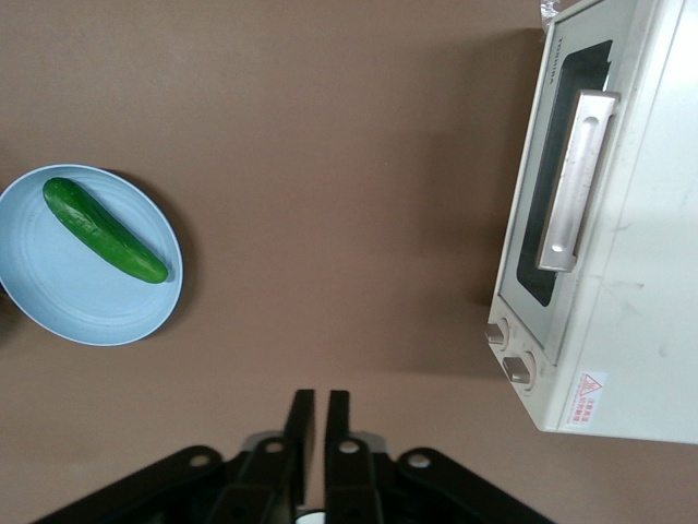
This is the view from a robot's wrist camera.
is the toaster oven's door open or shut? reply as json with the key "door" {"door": "shut"}
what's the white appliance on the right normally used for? toasting or baking food
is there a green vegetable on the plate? yes, there's a green vegetable lying on the plate.
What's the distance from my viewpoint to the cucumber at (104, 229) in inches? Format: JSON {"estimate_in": 18}
